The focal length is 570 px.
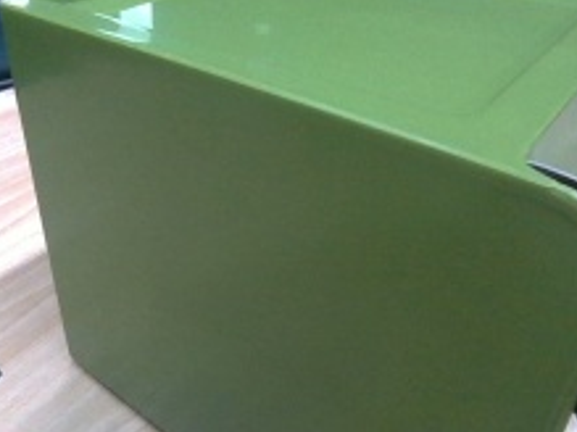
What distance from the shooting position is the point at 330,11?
0.498 ft

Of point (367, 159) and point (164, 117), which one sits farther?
point (164, 117)

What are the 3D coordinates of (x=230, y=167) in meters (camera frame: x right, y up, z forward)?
(-0.011, 0.009, 0.108)

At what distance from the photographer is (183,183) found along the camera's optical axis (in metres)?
0.118

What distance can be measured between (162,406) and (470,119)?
0.415 feet

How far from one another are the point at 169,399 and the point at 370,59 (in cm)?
11.0

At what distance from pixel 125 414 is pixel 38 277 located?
8.3 cm

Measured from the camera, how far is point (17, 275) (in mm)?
236

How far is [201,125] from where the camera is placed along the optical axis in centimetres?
10.8

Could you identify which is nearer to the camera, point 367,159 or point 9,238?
point 367,159

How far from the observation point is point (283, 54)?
122 millimetres

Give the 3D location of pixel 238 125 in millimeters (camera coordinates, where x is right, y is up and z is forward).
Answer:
(-9, 16, 103)

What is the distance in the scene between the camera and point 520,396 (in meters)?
0.093

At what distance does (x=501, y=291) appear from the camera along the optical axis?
8.7 centimetres

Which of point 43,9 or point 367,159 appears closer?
point 367,159

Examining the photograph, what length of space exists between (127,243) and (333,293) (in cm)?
6.1

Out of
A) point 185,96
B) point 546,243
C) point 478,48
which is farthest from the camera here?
point 478,48

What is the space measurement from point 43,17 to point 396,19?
8.4 cm

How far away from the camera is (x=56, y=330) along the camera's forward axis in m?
0.213

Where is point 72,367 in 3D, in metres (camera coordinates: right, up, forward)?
(-0.080, -0.056, 0.200)

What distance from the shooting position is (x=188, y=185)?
4.64 inches

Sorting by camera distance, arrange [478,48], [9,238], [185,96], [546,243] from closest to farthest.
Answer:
[546,243] < [185,96] < [478,48] < [9,238]

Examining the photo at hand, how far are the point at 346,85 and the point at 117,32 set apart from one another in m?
0.049
